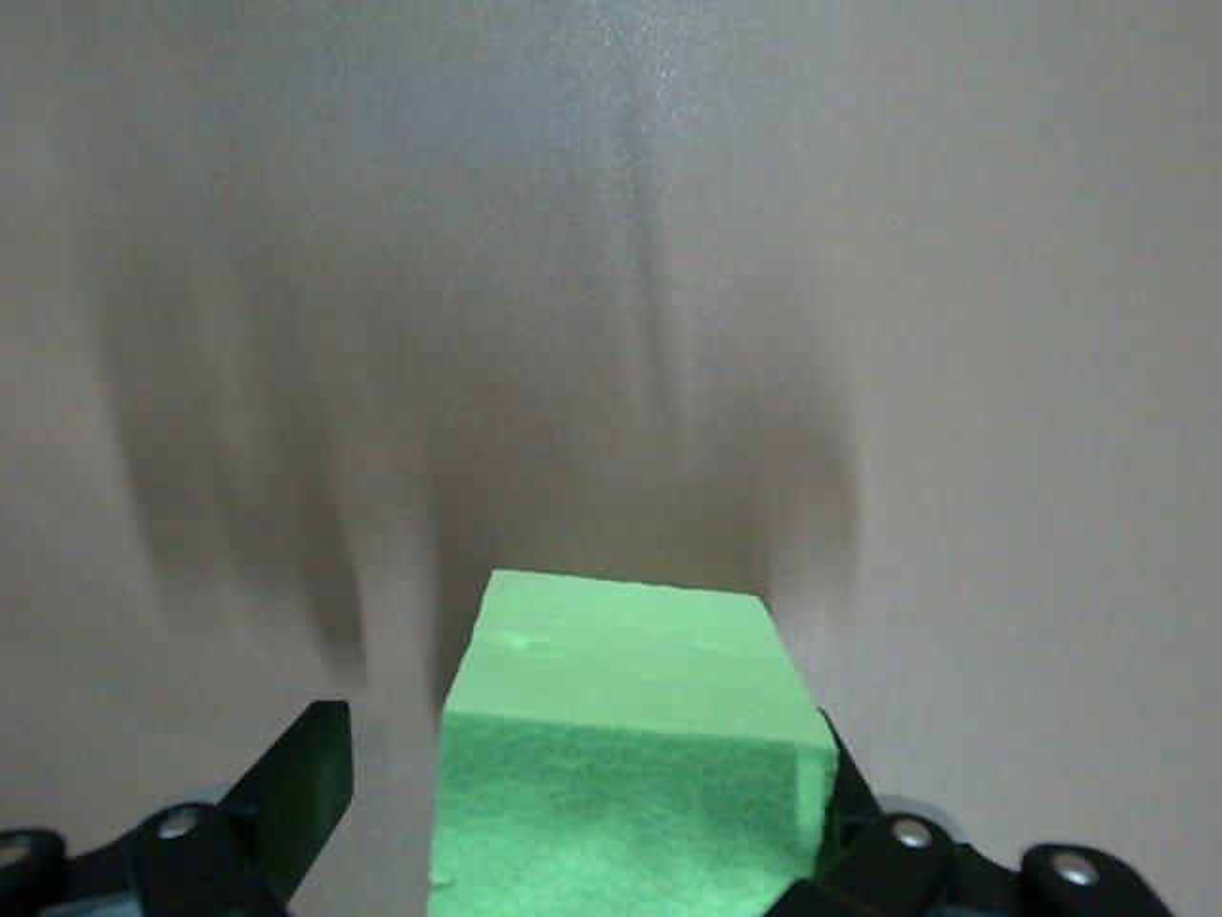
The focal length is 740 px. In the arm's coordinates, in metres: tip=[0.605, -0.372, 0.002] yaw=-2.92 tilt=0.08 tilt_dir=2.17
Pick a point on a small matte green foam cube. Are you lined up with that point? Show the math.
Small matte green foam cube: at (638, 746)
Spot straight below the gripper: (571, 726)
Offset right in the image: about 0.012 m
Offset up in the image: about 0.030 m (measured parallel to the ground, though from here the point appears below the landing spot)
Image right, in the arm's axes = (cos(yaw), sin(yaw)) = (cos(-2.92), sin(-2.92)) = (-0.976, -0.220)
Image up, in the arm's axes = (-sin(yaw), cos(yaw)) = (0.220, -0.976)
Move = offset right * image right + offset up * image up = 0.012 * (-0.976, -0.220) + 0.030 * (0.220, -0.976) = (-0.005, -0.032) m
Target = tip + move = (0.605, -0.372) + (-0.005, -0.032) = (0.600, -0.404) m
Distance to move = sqrt((-0.005)^2 + (-0.032)^2) = 0.032 m
Lined up (within 0.02 m)? 0.032 >= 0.02, so no
